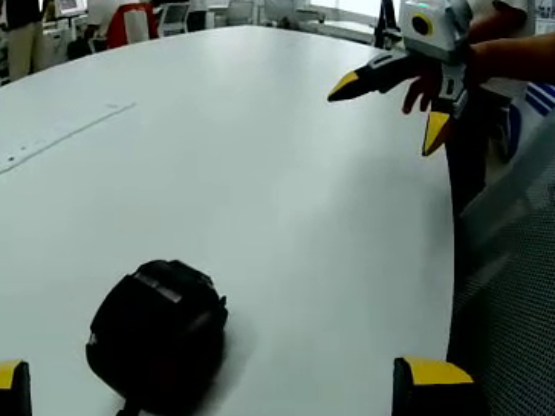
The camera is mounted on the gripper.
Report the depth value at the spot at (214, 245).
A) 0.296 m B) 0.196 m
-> A
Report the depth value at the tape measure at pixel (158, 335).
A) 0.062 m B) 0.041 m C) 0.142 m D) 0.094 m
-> C
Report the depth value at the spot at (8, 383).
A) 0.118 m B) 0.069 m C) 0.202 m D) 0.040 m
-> B
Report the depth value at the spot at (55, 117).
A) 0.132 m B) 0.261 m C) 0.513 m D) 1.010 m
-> C
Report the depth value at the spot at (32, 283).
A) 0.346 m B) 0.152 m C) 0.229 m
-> C
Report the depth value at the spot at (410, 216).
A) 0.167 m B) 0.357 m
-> B
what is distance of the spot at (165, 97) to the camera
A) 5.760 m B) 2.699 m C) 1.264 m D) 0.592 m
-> D
